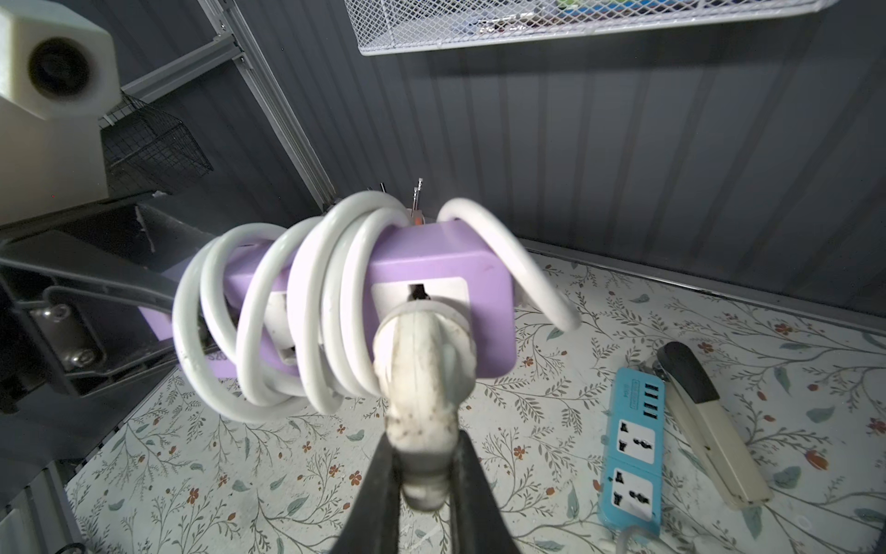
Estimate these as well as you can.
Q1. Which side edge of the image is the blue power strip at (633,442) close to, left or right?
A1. right

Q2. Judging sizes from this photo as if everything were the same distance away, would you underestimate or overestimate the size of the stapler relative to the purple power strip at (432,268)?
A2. underestimate

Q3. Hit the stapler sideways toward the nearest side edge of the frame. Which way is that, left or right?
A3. right

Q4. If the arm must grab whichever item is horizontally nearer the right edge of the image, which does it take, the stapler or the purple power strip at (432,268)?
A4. the stapler

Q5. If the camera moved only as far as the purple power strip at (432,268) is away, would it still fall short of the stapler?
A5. yes

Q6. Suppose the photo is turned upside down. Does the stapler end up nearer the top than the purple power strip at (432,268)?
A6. yes

